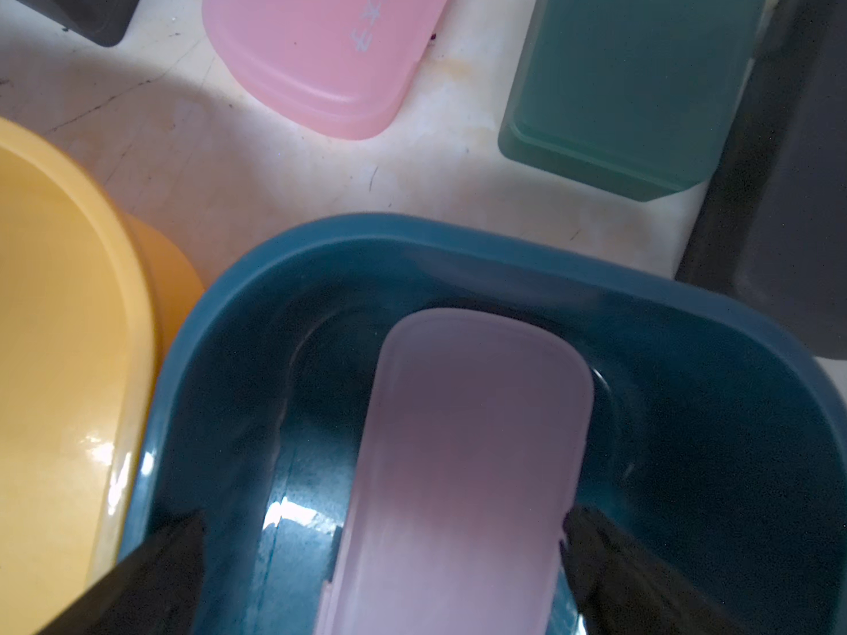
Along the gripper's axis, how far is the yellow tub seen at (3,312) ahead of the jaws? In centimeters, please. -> 7.3 cm
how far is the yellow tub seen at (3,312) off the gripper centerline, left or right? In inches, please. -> 6.0 in to the left
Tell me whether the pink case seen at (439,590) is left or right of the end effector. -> right
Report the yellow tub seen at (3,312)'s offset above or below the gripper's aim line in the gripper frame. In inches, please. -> 1.0 in up
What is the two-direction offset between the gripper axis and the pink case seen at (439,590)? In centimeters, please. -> 1.7 cm to the right, then 5.2 cm down
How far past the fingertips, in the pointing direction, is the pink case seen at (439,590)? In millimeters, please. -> 22 mm
